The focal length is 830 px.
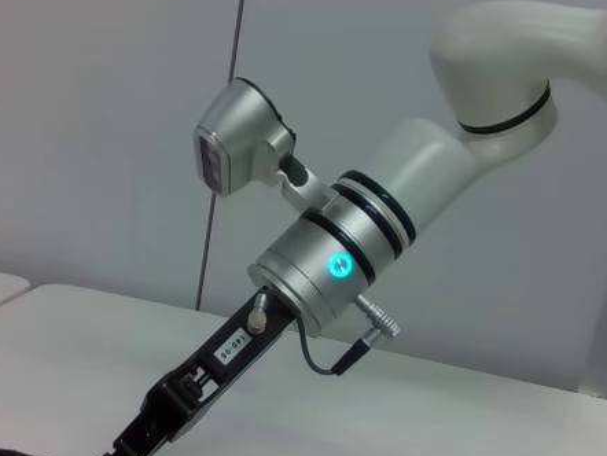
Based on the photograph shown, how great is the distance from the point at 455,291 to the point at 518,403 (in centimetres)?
12.6

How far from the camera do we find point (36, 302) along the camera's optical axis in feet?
2.517

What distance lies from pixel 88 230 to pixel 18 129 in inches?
4.80

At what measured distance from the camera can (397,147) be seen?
0.499m

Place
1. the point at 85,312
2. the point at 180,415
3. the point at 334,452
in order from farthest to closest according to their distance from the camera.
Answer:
the point at 85,312 → the point at 334,452 → the point at 180,415

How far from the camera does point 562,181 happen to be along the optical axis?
0.781 meters

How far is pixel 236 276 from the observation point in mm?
831

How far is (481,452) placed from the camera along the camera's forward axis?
0.617 metres

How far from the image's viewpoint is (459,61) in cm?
48.6

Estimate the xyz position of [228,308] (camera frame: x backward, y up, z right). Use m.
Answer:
(-0.837, -0.081, -0.075)

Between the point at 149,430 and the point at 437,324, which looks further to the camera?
the point at 437,324

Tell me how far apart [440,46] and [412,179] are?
3.12 inches

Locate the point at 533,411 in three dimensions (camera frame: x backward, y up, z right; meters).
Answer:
(-0.716, -0.154, 0.191)

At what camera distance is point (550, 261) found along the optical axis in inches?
31.30

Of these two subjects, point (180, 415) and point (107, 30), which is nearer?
point (180, 415)

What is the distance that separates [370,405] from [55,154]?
0.405 metres

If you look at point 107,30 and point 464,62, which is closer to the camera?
point 464,62

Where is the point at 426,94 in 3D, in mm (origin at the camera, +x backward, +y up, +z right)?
(-778, 122, 111)

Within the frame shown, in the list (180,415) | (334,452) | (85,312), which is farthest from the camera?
(85,312)

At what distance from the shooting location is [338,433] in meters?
0.606

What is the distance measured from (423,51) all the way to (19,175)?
1.360 feet

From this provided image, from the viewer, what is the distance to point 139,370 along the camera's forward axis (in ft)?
2.149

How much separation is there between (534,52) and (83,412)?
14.46 inches
